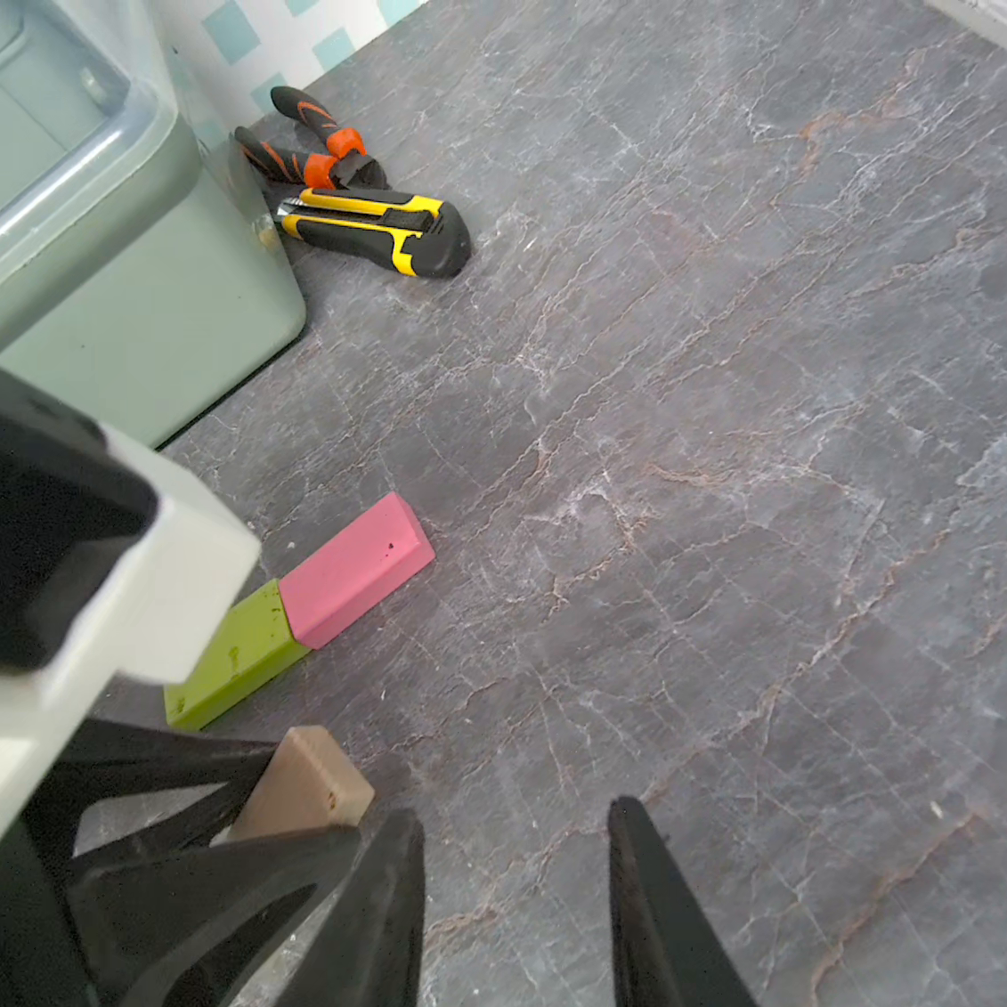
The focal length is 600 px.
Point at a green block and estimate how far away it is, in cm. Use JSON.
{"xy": [255, 651], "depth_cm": 23.4}
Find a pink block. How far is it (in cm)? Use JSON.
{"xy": [379, 550], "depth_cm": 23.1}
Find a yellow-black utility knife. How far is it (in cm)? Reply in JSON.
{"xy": [392, 228], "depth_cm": 30.8}
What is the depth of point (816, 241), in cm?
23.2
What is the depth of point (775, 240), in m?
0.240
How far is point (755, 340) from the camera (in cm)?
22.5
